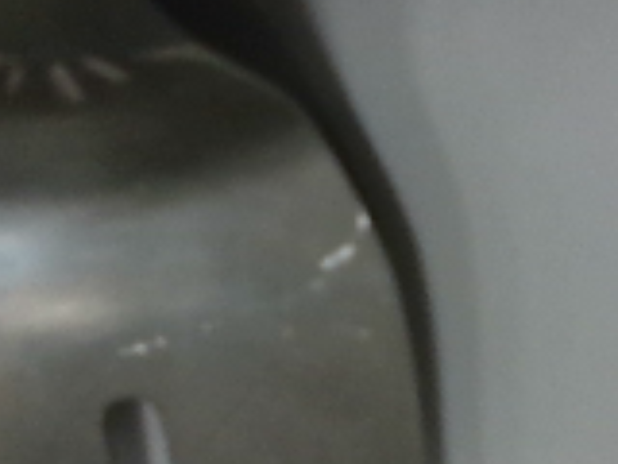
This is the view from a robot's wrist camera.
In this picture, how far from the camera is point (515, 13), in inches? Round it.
Somewhere near 3 inches.
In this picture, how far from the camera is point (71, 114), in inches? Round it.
Somewhere near 3 inches.
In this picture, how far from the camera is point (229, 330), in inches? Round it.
Somewhere near 3 inches.
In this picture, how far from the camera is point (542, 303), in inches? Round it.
Somewhere near 4 inches.
